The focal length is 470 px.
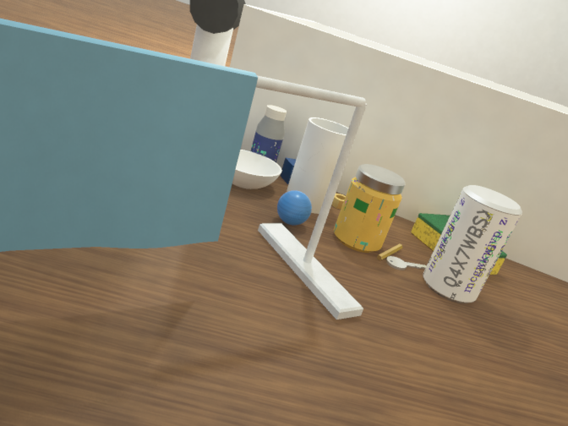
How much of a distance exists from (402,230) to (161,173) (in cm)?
42.4

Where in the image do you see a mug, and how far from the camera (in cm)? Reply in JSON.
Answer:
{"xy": [317, 160], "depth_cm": 60.9}

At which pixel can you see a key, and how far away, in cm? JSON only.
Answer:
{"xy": [401, 264], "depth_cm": 56.5}

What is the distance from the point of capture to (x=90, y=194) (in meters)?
0.330

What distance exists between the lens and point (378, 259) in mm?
564

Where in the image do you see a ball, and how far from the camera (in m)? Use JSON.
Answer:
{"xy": [294, 207], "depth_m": 0.559}

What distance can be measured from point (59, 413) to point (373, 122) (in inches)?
21.74

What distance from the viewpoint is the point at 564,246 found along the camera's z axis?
0.661 m

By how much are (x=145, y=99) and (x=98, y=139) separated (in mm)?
40

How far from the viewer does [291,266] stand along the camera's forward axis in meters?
0.486

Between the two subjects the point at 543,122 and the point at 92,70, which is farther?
the point at 543,122

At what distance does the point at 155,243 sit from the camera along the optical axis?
0.367m

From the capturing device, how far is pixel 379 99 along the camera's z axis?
0.679 metres

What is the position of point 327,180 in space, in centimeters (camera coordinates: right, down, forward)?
(5.8, -4.3, 62.1)

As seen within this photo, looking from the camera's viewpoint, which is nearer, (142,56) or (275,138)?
(142,56)

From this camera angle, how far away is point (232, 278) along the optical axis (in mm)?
443

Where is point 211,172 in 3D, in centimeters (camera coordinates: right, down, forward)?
(-5.6, -3.2, 36.8)

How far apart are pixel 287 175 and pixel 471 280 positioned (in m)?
0.315

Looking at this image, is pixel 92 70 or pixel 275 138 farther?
pixel 275 138

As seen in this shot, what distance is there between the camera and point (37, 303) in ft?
1.136

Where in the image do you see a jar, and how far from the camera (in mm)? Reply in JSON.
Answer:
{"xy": [368, 208], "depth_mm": 542}
